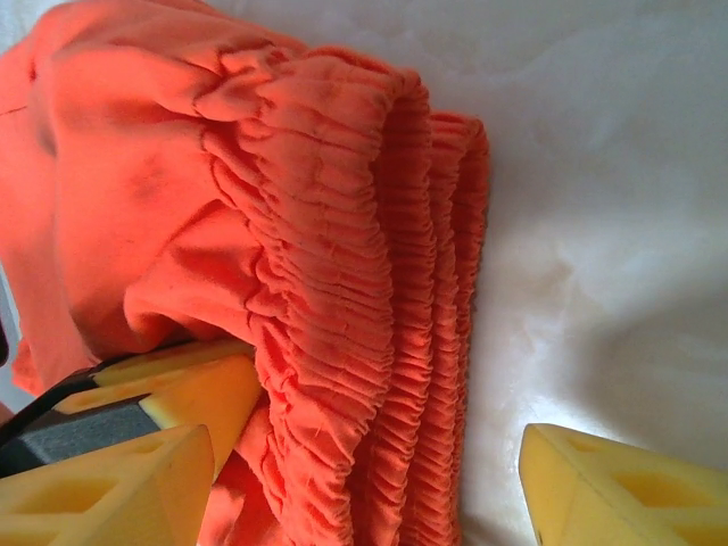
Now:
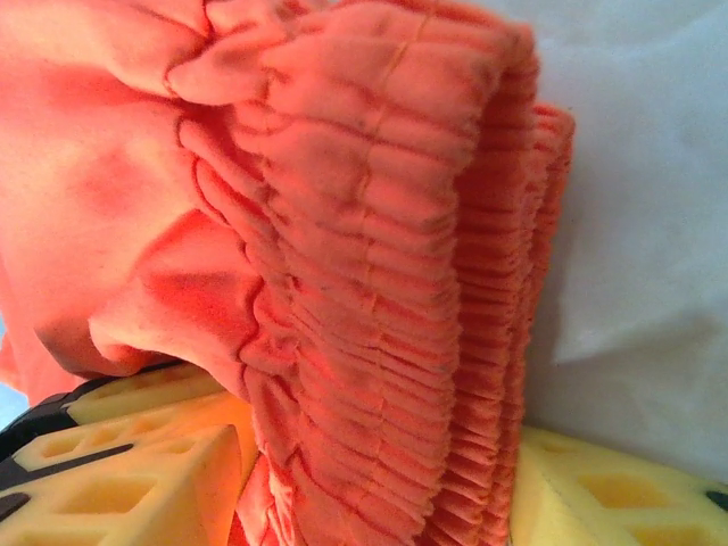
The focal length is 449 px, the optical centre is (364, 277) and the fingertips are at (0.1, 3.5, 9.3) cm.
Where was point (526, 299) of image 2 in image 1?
[451, 257]
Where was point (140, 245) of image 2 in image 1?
[170, 228]
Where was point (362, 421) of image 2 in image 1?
[332, 342]
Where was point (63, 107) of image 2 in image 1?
[119, 125]
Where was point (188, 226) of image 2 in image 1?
[207, 212]
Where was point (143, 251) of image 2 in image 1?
[173, 233]
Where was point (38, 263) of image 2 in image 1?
[89, 246]
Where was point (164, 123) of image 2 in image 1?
[192, 134]
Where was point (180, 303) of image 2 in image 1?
[201, 268]
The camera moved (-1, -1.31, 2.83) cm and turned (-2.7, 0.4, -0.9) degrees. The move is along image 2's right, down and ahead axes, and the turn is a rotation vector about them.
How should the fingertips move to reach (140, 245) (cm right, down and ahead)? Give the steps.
Match in image 1: (170, 228)
Lens distortion: small
With the camera's turn undone = (170, 228) rotated by (2.7, -0.4, 0.9) degrees = (166, 203)
Parallax in y = 203 − 245 = -42 px
Pixels from centre = 203 − 277 = -74 px
Depth = (focal length × move down − pixels from centre × move ahead) / parallax = (449 × (-1.31) − (-74) × 2.83) / (-42) = (-588.19 − (-209.42)) / (-42) = -378.77 / (-42) = 9.0 cm
Right of the camera = (x − centre x) × depth / focal length = (140 − 364) × 9.0 / 449 = -4.5 cm
Down from the camera = (y − centre y) × depth / focal length = (245 − 277) × 9.0 / 449 = -0.6 cm
Offset = (right, down, depth) − fingertips = (-4.5, -0.6, 9.0) − (0.1, 3.5, 9.3) = (-4.6, -4.1, -0.3) cm
If I closed now, would that point be between the fingertips? no
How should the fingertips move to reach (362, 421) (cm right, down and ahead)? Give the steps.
Match in image 1: (332, 342)
Lens distortion: small
With the camera's turn undone = (332, 342) rotated by (2.7, -0.4, 0.9) degrees = (328, 320)
Parallax in y = 320 − 421 = -101 px
Pixels from centre = 320 − 277 = 43 px
Depth = (focal length × move down − pixels from centre × move ahead) / parallax = (449 × (-1.31) − 43 × 2.83) / (-101) = (-588.19 − 121.69) / (-101) = -709.88 / (-101) = 7.0 cm
Right of the camera = (x − centre x) × depth / focal length = (362 − 364) × 7.0 / 449 = 0.0 cm
Down from the camera = (y − centre y) × depth / focal length = (421 − 277) × 7.0 / 449 = 2.2 cm
Offset = (right, down, depth) − fingertips = (0.0, 2.2, 7.0) − (0.1, 3.5, 9.3) = (-0.1, -1.3, -2.3) cm
If I closed now, would that point be between the fingertips? no
